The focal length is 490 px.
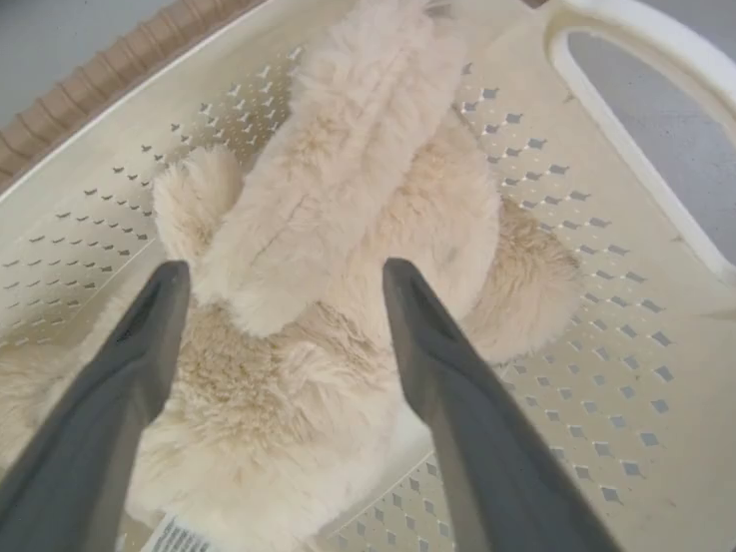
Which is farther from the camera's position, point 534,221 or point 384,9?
point 534,221

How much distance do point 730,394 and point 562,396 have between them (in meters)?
0.076

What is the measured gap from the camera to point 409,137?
0.154 metres

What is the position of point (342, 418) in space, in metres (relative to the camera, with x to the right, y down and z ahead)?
(-0.010, 0.049, 0.174)

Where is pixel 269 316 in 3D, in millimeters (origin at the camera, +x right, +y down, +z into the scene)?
(-31, 13, 150)

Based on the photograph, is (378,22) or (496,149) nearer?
(378,22)

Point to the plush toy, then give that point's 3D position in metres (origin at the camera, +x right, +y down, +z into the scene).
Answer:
(301, 367), at (-0.024, 0.032, 0.171)

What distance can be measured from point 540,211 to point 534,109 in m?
0.053

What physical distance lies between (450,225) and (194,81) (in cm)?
10.4

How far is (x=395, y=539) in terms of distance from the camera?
0.843ft

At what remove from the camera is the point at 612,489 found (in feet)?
0.702

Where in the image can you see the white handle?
[659, 33]

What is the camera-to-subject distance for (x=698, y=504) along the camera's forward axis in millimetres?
185

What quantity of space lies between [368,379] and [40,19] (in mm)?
271

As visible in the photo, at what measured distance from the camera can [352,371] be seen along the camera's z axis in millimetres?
174

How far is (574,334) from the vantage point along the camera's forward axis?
248 millimetres

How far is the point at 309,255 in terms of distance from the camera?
14.8cm

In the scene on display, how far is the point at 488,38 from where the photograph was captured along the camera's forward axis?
0.168 metres
